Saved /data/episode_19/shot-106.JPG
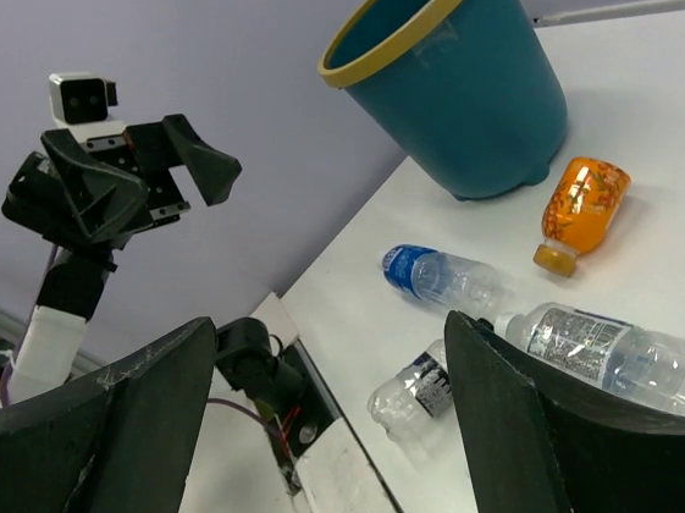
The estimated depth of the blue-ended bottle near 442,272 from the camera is 58 cm.
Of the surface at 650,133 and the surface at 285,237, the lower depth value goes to the surface at 650,133.
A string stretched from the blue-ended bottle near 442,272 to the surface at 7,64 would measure 66 cm.
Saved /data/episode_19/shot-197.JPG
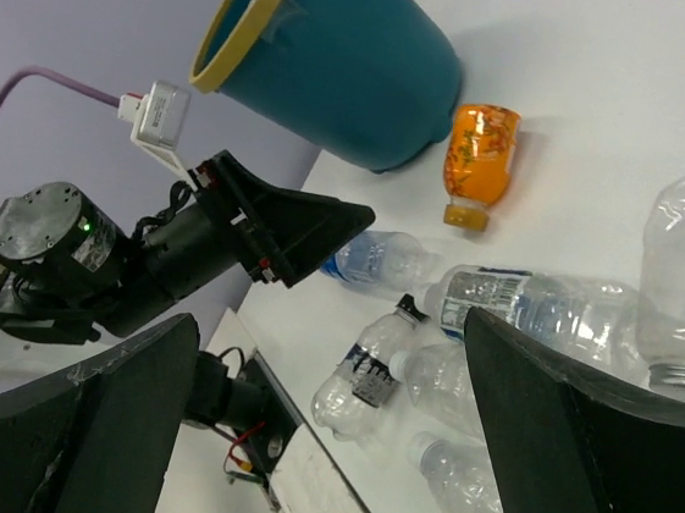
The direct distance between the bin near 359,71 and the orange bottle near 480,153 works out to 16 cm.
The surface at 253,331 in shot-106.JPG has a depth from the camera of 63 cm.
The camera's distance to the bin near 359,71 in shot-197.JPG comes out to 51 cm.
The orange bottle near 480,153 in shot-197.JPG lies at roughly 45 cm from the camera.
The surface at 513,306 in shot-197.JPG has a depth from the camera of 34 cm.
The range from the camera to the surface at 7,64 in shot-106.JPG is 67 cm.
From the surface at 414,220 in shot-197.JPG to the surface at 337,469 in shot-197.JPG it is 29 cm.
